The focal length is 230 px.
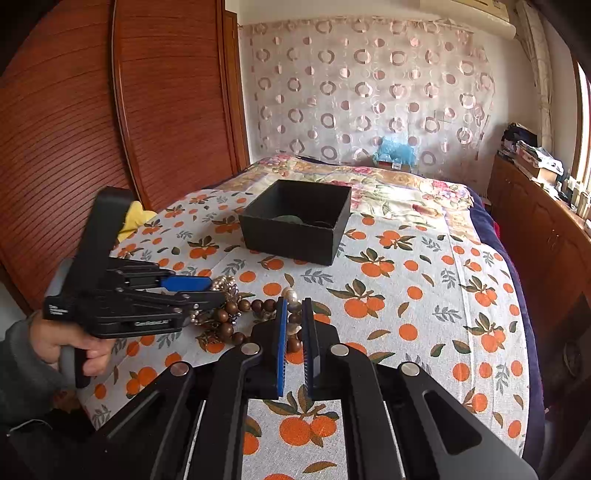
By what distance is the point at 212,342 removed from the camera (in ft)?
0.682

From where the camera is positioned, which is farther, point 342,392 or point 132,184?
point 132,184

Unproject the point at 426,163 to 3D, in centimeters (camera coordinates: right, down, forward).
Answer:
(117.5, -76.1, 168.3)

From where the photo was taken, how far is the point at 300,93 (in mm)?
1761

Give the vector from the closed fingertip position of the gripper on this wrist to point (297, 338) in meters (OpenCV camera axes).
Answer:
(0.002, 0.046, 0.071)

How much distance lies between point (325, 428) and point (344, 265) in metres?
0.194

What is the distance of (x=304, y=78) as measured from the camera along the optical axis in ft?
5.425

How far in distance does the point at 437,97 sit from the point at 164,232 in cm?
211.0

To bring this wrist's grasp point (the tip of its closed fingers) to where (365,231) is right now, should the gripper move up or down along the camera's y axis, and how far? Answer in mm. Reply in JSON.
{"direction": "up", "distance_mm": 64}

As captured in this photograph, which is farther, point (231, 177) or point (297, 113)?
point (297, 113)

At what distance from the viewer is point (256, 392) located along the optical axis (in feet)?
0.213

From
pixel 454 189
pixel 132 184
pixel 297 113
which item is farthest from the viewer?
pixel 297 113

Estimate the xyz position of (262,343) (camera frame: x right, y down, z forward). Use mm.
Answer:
(-13, 37, 84)

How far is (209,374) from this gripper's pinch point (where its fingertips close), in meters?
0.069

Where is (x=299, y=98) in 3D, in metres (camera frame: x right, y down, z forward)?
(0.048, -1.406, 1.797)

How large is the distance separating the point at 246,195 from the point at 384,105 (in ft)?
5.945

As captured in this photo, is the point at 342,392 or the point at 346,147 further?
the point at 346,147

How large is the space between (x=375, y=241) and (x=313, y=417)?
0.250 m

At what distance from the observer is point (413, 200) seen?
3.361 feet

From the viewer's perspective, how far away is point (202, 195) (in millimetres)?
496

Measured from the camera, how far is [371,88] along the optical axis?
59.61 inches

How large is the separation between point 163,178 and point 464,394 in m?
1.198

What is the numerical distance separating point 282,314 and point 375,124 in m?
2.103

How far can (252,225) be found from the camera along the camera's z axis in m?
0.289

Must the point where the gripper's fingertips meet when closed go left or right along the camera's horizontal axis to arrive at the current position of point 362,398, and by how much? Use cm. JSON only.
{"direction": "right", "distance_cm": 1.9}

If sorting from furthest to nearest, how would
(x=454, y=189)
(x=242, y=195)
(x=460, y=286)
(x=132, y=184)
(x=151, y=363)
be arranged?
1. (x=454, y=189)
2. (x=132, y=184)
3. (x=242, y=195)
4. (x=460, y=286)
5. (x=151, y=363)

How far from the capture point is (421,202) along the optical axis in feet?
3.291
